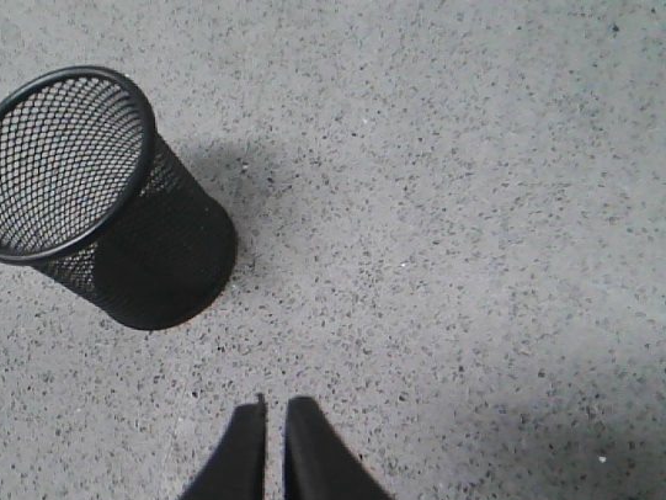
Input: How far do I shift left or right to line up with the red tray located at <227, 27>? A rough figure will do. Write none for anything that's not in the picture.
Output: none
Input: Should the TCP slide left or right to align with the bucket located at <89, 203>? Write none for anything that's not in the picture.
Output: Left, judging by the image.
